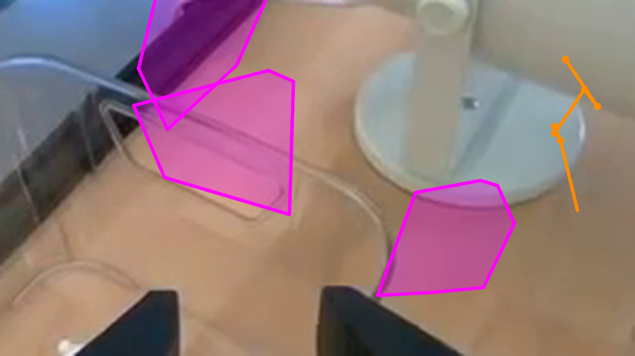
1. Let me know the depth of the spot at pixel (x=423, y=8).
Roughly 294 millimeters
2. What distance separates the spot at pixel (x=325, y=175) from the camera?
Roughly 384 millimeters
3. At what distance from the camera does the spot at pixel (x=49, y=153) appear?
Roughly 374 millimeters
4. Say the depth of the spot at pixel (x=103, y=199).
Roughly 372 millimeters
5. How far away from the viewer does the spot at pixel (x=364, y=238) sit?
Roughly 362 millimeters
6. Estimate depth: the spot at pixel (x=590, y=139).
Roughly 406 millimeters
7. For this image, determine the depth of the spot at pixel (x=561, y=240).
Roughly 363 millimeters
